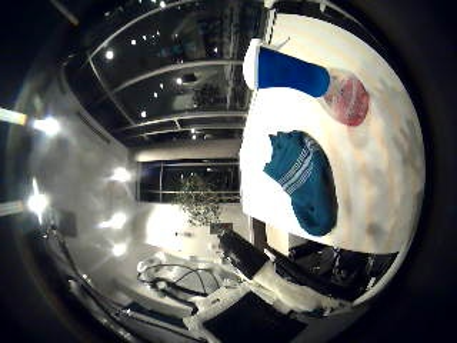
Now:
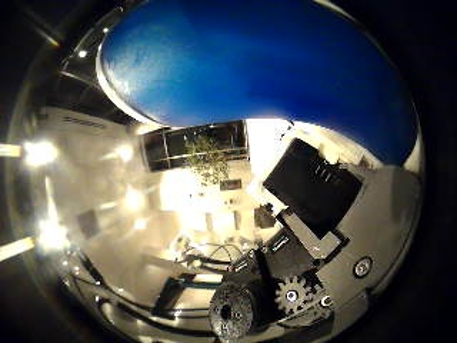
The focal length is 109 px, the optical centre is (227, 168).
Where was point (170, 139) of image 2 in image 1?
[167, 173]
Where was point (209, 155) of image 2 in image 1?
[202, 194]
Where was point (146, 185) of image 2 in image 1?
[133, 213]
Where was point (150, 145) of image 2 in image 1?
[146, 174]
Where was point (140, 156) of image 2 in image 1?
[134, 182]
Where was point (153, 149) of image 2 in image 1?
[148, 179]
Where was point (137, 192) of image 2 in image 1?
[123, 217]
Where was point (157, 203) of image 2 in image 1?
[141, 235]
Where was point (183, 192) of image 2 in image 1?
[169, 228]
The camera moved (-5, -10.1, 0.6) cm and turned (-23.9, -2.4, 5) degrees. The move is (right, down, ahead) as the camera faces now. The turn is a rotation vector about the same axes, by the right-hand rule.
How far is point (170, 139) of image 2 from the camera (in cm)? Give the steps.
In image 1: (167, 173)
Lens distortion: too large to triangulate
Depth ~ 329.1 cm
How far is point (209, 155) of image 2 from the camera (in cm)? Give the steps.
In image 1: (202, 194)
Lens distortion: small
Without the rotation = (202, 194) rotated by (23.9, 2.4, -5) degrees = (207, 150)
Disparity in y = 150 - 155 = -5 px, too small to triangulate
Depth ~ 248.9 cm
